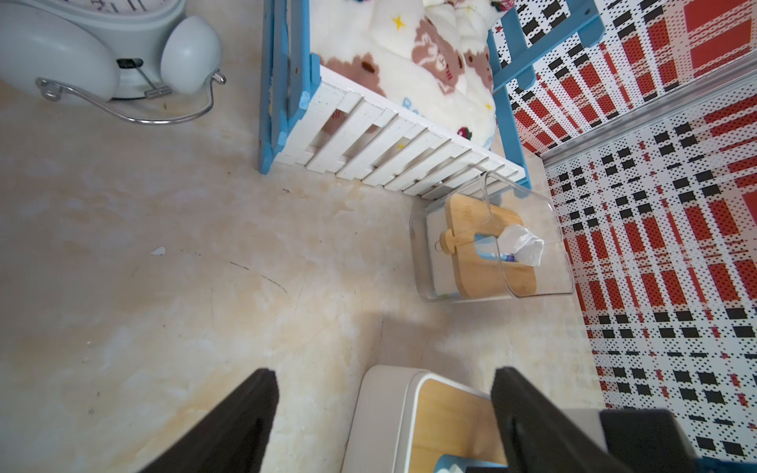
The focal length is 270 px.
Does the alarm clock near 101,51 lie left or right of the jaws? Tell me briefly.
Left!
Figure out if the end effector must move up or down in its own image frame to point at the alarm clock near 101,51. Answer in a sentence.
I'd say up.
Along the approach direction, how far must the gripper still advance to reach the alarm clock near 101,51? Round it. Tell me briefly.
11 centimetres or so.
